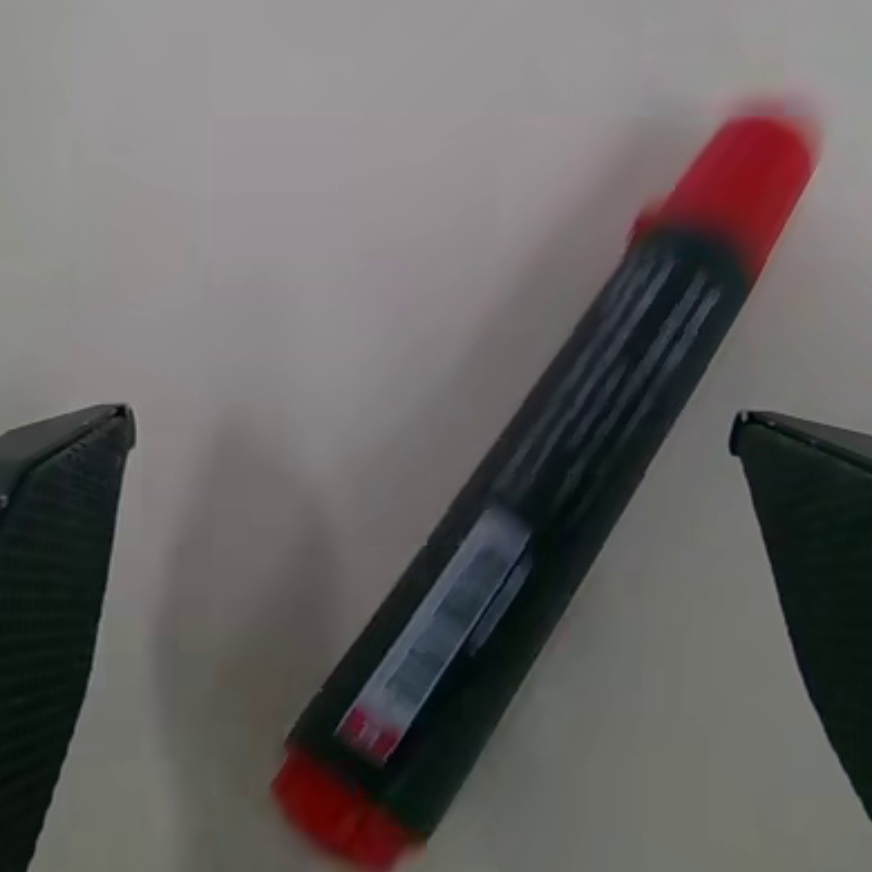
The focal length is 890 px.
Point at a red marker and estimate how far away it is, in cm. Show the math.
Position in the image: (546, 488)
Edges: (494, 444), (615, 520)
Span in pixels = sqrt((615 - 494)**2 + (520 - 444)**2) = 143 px
Physical span ~ 1.8 cm
Depth = focal length * physical span / span in pixels = 890 * 1.8 / 143 = 11.2 cm
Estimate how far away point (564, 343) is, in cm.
12.2
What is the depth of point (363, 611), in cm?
11.7
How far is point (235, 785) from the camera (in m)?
0.107
